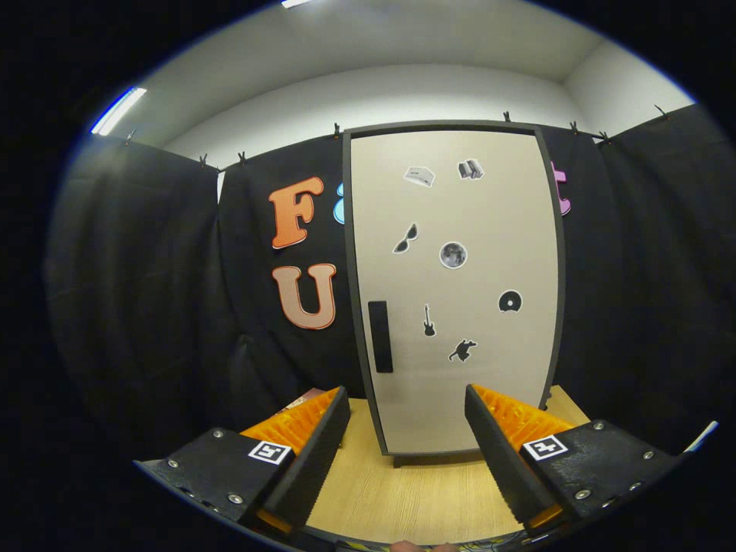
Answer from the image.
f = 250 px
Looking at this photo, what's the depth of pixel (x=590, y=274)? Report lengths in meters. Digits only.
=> 0.829
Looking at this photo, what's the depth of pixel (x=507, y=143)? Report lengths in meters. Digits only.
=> 0.391
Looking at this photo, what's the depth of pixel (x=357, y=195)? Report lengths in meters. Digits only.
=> 0.478
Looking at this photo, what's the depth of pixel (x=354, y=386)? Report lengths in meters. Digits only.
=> 1.120
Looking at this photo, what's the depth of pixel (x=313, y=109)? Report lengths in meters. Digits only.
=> 1.213
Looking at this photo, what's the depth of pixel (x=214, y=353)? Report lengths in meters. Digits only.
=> 0.981
